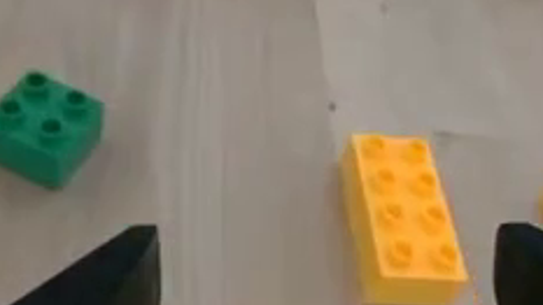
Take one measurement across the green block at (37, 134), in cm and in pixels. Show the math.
Actual span ≈ 3.4 cm
Endpoints: (17, 175), (63, 84)
Apparent span = √((63 - 17)² + (175 - 84)²) = 102 px
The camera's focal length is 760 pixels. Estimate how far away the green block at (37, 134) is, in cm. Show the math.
Depth = focal length · actual span / apparent span = 760 · 3.4 / 102 = 25.3 cm
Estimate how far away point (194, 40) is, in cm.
31.7
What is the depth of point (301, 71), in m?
0.32
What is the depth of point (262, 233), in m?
0.26
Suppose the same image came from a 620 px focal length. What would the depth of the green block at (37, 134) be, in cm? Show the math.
Depth = focal length · actual span / apparent span = 620 · 3.4 / 102 = 20.7 cm
